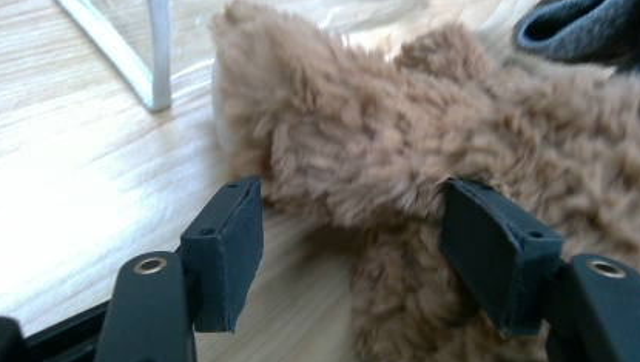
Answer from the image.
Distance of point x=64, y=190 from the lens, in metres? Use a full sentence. The z-distance from the camera to point x=64, y=190 is 0.130 metres.
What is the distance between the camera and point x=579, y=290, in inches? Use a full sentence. The range from the camera to point x=579, y=290 is 2.2 inches.
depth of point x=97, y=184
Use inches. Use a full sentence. Along the camera's viewing axis, point x=97, y=184 is 5.3 inches out.
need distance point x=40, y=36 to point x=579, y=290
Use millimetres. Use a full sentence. The segment joining point x=40, y=36 and point x=579, y=290 has a length of 216 millimetres.
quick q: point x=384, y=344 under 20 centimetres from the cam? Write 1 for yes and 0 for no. 1
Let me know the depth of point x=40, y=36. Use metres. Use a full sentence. Along the camera's viewing axis, point x=40, y=36 is 0.153 metres out.
